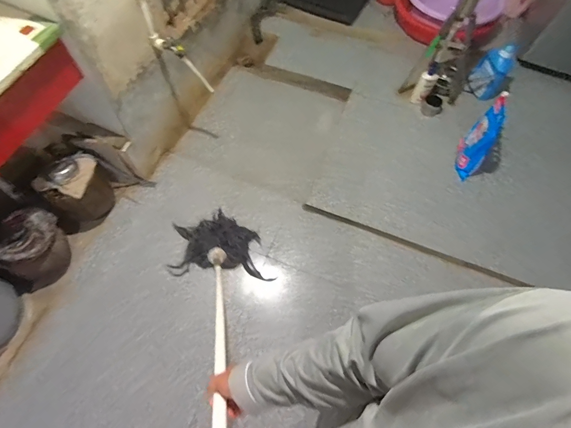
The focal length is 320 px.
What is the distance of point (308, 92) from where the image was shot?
2.029 m

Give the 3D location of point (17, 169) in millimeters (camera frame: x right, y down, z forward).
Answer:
(-1128, -187, 1338)

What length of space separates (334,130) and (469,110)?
74.7cm

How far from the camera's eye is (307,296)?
4.720 ft

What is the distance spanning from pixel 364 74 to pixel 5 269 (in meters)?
2.002

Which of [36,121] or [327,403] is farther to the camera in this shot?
[36,121]

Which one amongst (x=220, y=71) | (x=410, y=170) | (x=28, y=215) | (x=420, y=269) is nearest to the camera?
(x=28, y=215)

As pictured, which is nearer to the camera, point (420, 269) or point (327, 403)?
point (327, 403)

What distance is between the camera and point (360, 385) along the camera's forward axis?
0.430 meters

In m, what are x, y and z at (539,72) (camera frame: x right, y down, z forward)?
(1.679, -0.937, 2.190)

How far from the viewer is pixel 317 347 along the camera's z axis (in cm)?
48.6

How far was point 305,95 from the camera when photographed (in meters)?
2.023

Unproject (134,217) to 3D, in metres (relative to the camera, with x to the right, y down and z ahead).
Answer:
(-0.739, 0.016, 1.564)

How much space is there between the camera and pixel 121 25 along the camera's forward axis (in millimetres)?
1165

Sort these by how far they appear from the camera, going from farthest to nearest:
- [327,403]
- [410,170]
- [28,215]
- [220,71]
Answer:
[220,71] > [410,170] > [28,215] > [327,403]

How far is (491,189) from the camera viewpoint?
1729mm

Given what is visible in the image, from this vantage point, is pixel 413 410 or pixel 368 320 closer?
pixel 413 410

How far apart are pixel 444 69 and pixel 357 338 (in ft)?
6.740

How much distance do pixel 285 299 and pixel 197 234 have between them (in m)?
0.508

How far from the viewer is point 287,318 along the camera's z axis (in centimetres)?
140.5

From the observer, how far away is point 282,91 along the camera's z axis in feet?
6.735

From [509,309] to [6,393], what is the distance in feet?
5.674

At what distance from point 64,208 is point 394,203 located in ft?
5.251
